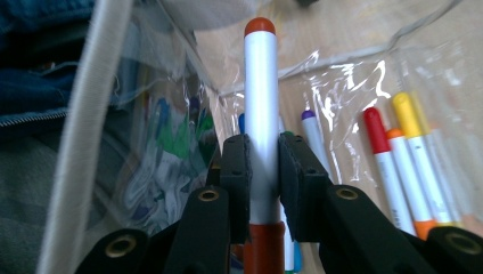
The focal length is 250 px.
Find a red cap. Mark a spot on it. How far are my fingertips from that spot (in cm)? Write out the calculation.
Where the fingertips would meet: pixel (260, 156), depth ≈ 11.2 cm
Red cap: pixel (376, 131), depth ≈ 24.3 cm
Forward = object depth − fingertip depth = 24.3 − 11.2 = 13.1 cm
Right of the fingertips ≈ 12.5 cm
Down from the fingertips ≈ -1.4 cm
Total distance = √(forward² + right² + down²) = √(13.1² + 12.5² + (-1.4)²) = 18.2 cm
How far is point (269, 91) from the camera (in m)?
0.10
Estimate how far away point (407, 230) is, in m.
0.23
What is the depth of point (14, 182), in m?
0.22
